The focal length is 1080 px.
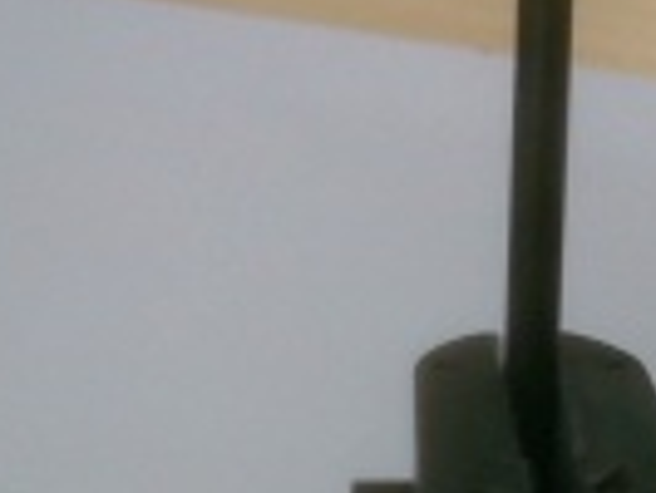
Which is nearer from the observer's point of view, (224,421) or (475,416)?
(475,416)

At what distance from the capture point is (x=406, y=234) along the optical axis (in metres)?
0.36

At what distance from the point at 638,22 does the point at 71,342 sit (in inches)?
9.27

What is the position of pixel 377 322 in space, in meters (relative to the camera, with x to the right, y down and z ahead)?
(0.016, 0.024, 0.338)

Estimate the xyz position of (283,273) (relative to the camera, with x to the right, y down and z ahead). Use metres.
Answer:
(-0.014, 0.010, 0.360)

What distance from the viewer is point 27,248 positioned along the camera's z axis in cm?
39.9

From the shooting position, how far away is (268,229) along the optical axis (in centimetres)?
37.4

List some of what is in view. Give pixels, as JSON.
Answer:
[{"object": "thin black chopstick", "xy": [530, 175]}]

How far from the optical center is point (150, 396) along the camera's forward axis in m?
0.34

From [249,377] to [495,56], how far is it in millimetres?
149

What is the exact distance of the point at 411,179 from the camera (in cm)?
36.9

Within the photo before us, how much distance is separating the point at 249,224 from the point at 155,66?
0.10 meters

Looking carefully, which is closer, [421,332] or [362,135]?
[421,332]

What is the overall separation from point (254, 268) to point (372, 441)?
8.1 centimetres

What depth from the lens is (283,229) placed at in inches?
14.64

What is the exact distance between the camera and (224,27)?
442 mm

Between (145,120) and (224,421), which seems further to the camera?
(145,120)

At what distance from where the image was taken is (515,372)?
3.85 inches
